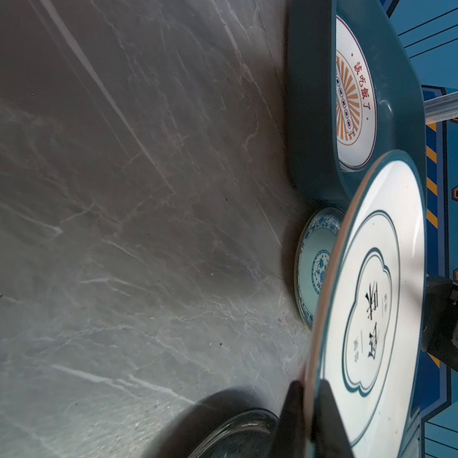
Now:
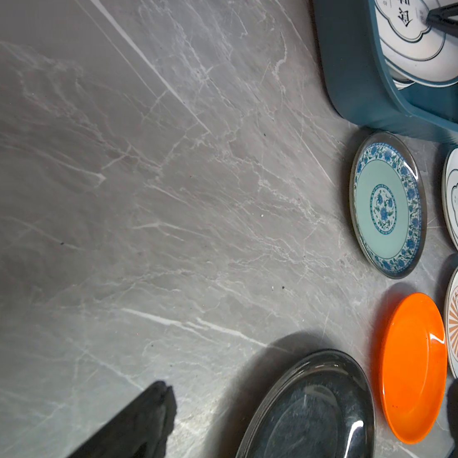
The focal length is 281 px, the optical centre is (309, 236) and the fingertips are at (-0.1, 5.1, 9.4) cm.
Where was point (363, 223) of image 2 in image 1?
[304, 284]
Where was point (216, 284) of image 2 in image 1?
[155, 340]
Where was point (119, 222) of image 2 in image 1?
[68, 276]
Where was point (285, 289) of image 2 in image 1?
[222, 346]
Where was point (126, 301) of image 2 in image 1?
[58, 357]
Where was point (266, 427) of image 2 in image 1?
out of view
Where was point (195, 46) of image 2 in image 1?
[176, 115]
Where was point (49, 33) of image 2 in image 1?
[35, 90]
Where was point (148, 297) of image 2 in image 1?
[82, 353]
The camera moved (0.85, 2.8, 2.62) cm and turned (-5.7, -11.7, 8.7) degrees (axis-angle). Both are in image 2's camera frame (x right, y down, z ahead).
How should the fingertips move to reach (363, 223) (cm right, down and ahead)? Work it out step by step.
In image 1: (304, 284)
Lens distortion: small, but non-square pixels can throw off triangulation
Estimated depth ≈ 29.6 cm
Right of the camera = (x - centre x) · depth / focal length = (363 - 309) · 29.6 / 281 = 5.7 cm
Down from the camera = (y - centre y) · depth / focal length = (223 - 236) · 29.6 / 281 = -1.4 cm
From the fingertips = (right, down, depth) - fingertips = (5.7, -1.4, 29.6) - (-0.1, 5.1, 9.4) = (5.8, -6.5, 20.2) cm
Between the fingers? no
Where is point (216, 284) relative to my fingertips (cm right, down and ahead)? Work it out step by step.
In image 1: (155, 340)
Lens distortion: small, but non-square pixels can throw off triangulation
Estimated depth ≈ 18.6 cm
Right of the camera ≈ -6.2 cm
Down from the camera ≈ 3.0 cm
From the fingertips = (right, down, depth) - fingertips = (-6.2, 3.0, 18.6) - (-0.1, 5.1, 9.4) = (-6.1, -2.1, 9.2) cm
Between the fingers? no
